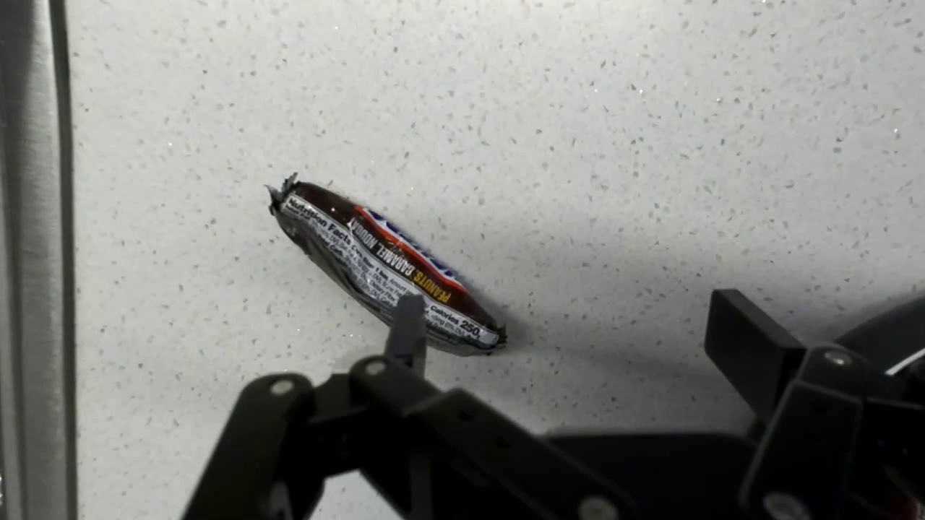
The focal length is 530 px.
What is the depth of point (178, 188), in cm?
26.3
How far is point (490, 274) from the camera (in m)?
0.26
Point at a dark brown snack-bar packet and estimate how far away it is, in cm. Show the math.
Location: (358, 246)
Opposite edges: (282, 186), (487, 352)
Apparent span = sqrt((487 - 282)^2 + (352 - 186)^2) = 264 px
Physical span: about 11.8 cm
Distance = focal length * physical span / apparent span = 530 * 11.8 / 264 = 23.7 cm
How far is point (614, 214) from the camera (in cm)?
24.7
